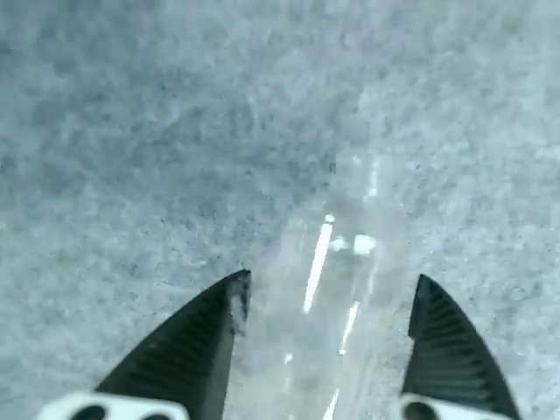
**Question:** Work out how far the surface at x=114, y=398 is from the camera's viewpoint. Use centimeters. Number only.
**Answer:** 7.4

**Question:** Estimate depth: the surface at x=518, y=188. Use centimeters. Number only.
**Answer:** 14.4

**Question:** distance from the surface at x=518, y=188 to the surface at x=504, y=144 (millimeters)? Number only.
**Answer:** 18

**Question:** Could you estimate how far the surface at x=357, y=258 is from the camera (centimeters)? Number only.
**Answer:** 15.1

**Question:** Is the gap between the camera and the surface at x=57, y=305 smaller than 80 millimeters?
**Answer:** no

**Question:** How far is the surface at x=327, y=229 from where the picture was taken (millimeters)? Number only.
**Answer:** 147

